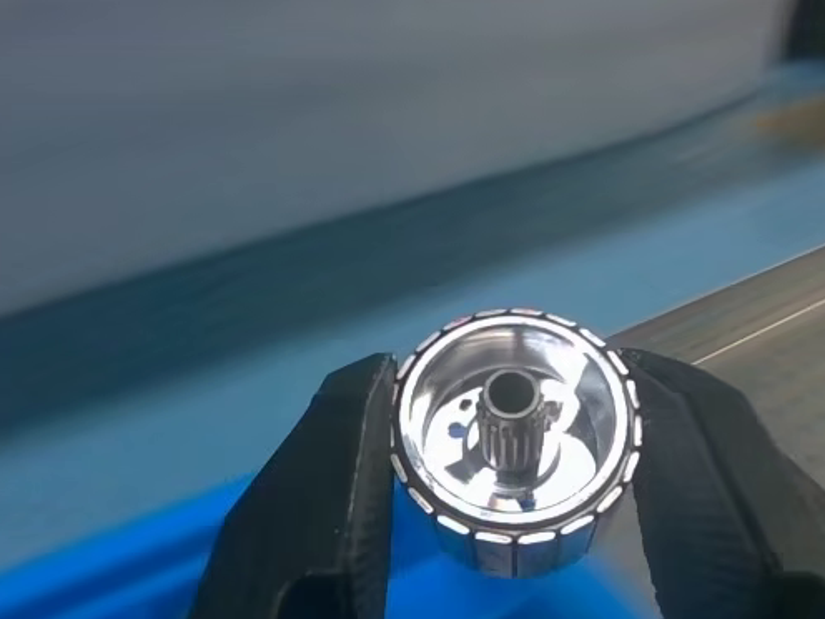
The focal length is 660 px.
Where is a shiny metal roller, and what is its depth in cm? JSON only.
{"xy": [516, 416], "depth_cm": 8.5}
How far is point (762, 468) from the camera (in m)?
0.07
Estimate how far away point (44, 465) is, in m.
0.33
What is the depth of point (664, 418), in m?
0.08
